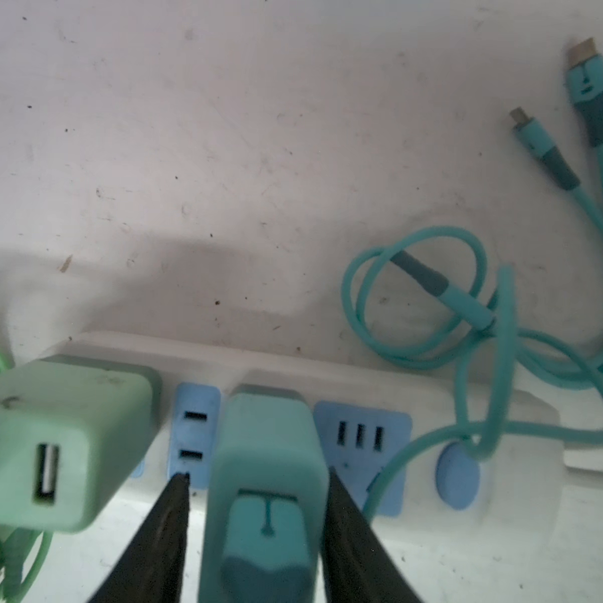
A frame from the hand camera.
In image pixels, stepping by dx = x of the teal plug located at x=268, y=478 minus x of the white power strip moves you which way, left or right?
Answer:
left
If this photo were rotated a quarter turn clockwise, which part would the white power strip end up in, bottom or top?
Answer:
bottom
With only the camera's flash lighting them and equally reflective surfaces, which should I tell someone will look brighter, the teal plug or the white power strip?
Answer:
the teal plug
